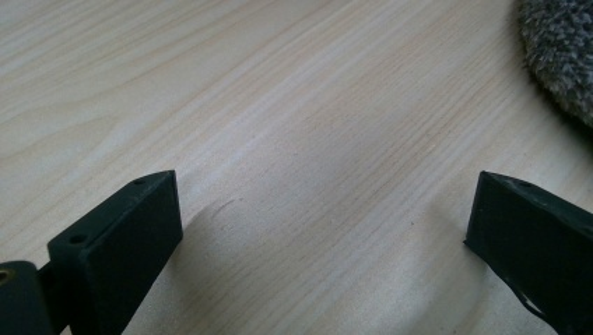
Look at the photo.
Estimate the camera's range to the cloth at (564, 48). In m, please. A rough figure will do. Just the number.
0.11

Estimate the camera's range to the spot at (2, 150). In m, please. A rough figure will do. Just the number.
0.11

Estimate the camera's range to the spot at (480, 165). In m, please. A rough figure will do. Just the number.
0.11

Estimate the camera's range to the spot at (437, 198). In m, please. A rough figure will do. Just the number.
0.10

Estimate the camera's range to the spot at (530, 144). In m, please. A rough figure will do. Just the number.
0.11

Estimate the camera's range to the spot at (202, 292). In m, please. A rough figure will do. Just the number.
0.09

